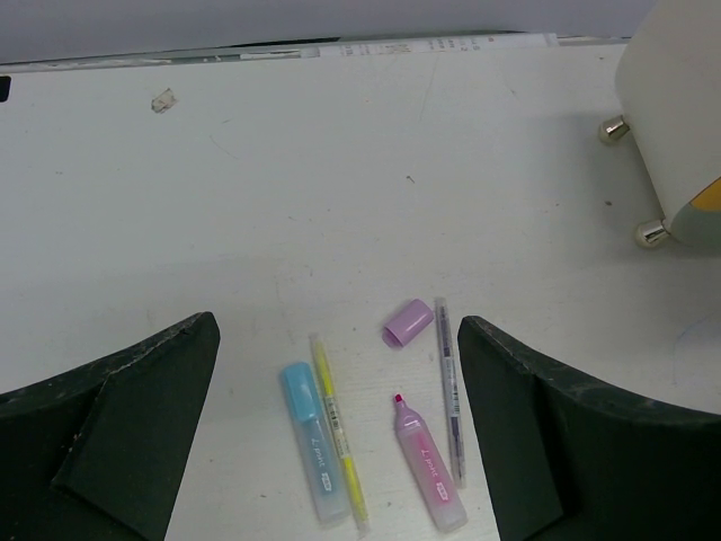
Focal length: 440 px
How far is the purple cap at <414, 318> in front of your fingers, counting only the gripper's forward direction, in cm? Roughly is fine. 13 centimeters
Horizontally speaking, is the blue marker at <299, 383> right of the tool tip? no
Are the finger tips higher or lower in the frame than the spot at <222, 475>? higher
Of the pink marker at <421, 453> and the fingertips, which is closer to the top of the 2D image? the fingertips
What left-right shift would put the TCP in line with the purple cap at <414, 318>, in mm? right 56 millimeters
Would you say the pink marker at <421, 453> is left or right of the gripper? right
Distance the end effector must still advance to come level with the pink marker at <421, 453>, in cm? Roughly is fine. 3 centimeters
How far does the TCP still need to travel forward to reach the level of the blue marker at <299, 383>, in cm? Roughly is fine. 7 centimeters
